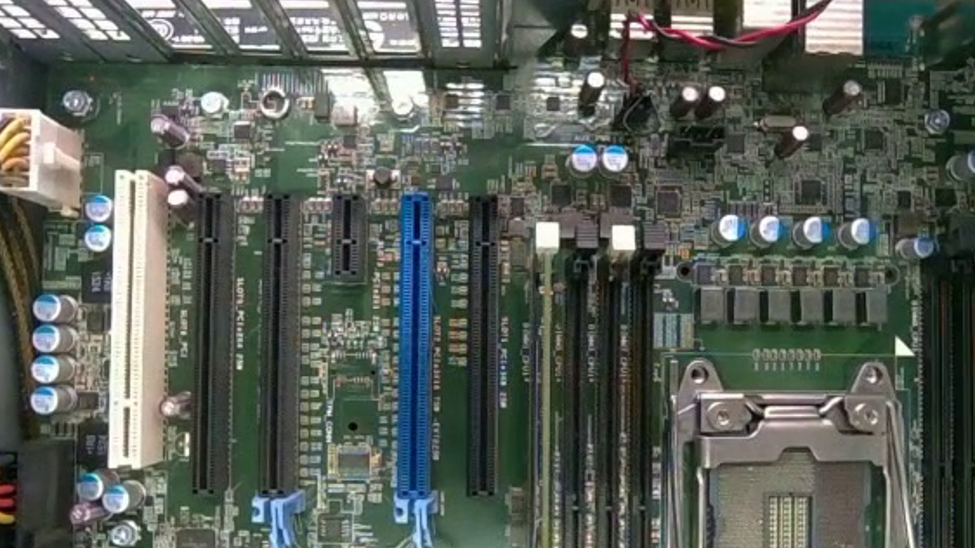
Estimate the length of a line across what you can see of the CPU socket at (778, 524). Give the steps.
True size: about 7.8 cm
Endpoints: (667, 524), (911, 524)
Size in pixels = 911 - 667 = 244 px
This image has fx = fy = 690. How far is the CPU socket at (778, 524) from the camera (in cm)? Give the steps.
Depth = focal length * true size / size in pixels = 690 * 7.8 / 244 = 22.1 cm
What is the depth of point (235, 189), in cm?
21.3
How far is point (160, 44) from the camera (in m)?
0.204
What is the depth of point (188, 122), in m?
0.213
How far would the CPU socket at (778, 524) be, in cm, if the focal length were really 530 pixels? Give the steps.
Depth = focal length * true size / size in pixels = 530 * 7.8 / 244 = 16.9 cm
